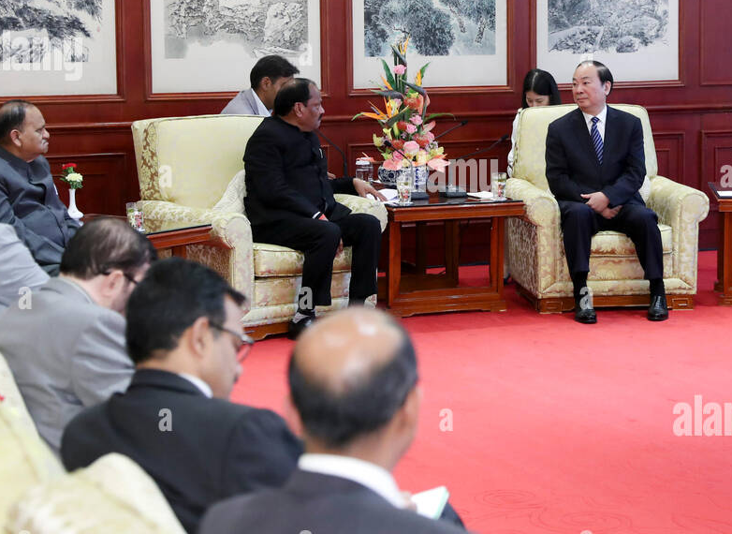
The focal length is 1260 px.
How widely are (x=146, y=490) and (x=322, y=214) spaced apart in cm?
491

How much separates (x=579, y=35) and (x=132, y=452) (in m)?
6.57

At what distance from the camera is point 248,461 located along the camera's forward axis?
2.11m

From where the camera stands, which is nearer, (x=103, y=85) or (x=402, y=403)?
(x=402, y=403)

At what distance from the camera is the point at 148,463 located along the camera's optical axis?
2136 millimetres

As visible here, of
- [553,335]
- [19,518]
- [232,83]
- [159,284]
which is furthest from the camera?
[232,83]

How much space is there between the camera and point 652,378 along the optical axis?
5379 millimetres

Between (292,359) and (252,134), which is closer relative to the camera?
(292,359)

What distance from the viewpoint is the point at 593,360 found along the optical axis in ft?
18.9

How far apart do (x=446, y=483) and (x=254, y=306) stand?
238cm

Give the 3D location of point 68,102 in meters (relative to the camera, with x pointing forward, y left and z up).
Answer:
(7.16, 1.66, 0.92)

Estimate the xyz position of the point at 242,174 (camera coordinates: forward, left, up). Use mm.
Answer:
(6703, 647, 487)

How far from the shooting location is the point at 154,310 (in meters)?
2.27

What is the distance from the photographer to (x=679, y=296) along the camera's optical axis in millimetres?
6817

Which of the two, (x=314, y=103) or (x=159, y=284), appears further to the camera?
(x=314, y=103)

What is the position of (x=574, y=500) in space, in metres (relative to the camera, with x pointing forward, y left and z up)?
(3.93, -0.65, -0.73)

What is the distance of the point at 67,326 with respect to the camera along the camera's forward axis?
2740 millimetres

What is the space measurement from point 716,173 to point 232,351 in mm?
6848

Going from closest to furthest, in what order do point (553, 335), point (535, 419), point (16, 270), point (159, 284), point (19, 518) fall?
point (19, 518) < point (159, 284) < point (16, 270) < point (535, 419) < point (553, 335)

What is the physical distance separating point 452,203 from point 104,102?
2.10 m

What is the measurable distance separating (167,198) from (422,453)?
275 centimetres

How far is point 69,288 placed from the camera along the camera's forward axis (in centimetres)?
288

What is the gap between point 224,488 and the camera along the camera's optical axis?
2110 mm
